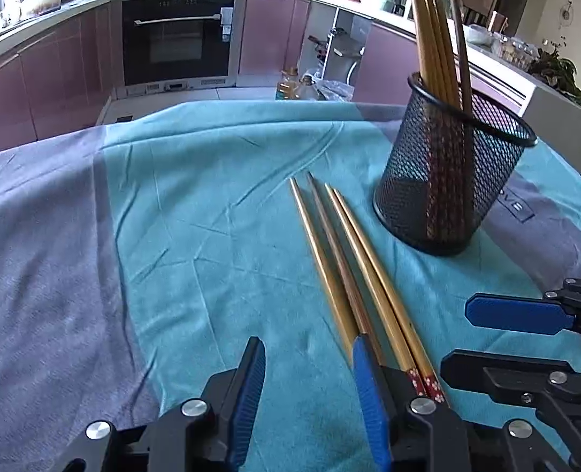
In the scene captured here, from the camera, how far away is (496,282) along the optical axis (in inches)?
7.63

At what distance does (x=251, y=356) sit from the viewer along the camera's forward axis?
104 mm

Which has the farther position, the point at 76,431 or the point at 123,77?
the point at 123,77

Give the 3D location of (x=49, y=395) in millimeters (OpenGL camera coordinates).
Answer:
(-109, -67, -104)

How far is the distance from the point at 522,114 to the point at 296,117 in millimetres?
664

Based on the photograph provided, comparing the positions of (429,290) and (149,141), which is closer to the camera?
(429,290)

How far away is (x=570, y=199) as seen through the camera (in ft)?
1.055

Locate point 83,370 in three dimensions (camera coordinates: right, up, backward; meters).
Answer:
(-0.094, -0.057, -0.117)

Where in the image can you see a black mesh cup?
(450,172)

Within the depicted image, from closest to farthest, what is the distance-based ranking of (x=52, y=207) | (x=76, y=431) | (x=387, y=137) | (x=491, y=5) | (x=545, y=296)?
(x=76, y=431)
(x=545, y=296)
(x=52, y=207)
(x=387, y=137)
(x=491, y=5)

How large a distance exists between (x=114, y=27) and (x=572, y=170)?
92.50 inches

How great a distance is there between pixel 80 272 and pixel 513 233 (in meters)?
0.322

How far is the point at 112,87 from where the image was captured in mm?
1874

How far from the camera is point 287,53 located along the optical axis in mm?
2130

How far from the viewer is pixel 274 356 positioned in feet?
0.461

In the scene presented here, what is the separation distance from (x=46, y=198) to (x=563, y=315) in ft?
1.027

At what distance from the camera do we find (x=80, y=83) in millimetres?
1220

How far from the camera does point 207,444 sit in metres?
0.066
